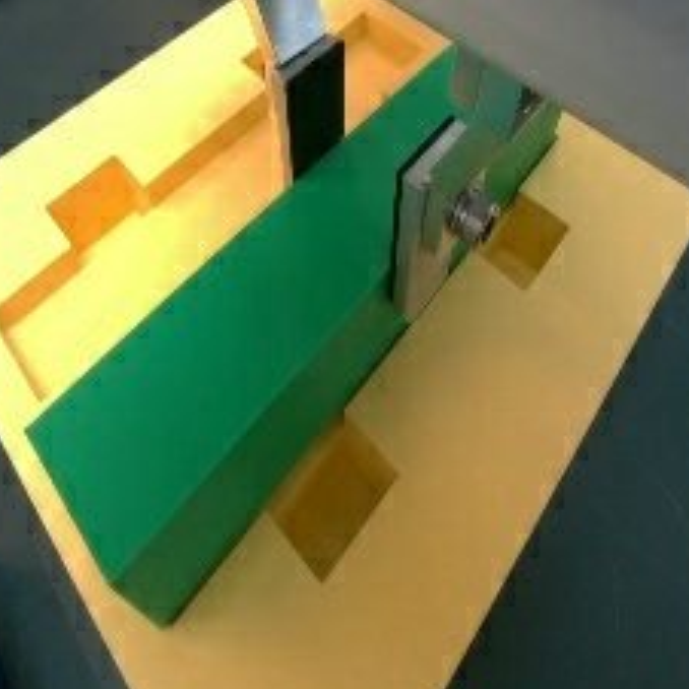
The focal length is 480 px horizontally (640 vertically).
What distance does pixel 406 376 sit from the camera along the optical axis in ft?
0.506

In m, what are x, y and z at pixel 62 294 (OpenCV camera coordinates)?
(-0.110, -0.015, 0.182)

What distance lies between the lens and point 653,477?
197mm

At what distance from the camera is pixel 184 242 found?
19.2 cm

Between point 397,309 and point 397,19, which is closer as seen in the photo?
point 397,309

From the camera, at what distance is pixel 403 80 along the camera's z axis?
220 millimetres

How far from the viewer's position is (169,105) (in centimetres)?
21.5

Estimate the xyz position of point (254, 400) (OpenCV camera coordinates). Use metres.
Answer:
(-0.021, 0.010, 0.110)

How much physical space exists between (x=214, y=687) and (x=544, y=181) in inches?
6.96

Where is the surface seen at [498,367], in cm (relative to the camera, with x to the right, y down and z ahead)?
(5.0, 0.6, 15.6)

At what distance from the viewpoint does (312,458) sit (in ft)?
0.509

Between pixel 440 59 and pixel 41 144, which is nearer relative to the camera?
pixel 440 59

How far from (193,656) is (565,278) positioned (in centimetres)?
15.0

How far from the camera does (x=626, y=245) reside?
177mm

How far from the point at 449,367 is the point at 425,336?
0.011 metres

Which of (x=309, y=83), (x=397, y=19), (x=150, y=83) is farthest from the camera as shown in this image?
(x=397, y=19)

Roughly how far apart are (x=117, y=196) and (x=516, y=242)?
0.176m

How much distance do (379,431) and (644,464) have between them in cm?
12.7

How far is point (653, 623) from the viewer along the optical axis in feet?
0.569

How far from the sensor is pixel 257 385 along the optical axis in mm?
112

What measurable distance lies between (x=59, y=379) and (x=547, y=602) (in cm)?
18.7

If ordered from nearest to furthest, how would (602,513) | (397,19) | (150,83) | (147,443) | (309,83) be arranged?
(147,443) → (309,83) → (602,513) → (150,83) → (397,19)

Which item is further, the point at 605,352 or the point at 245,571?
the point at 605,352
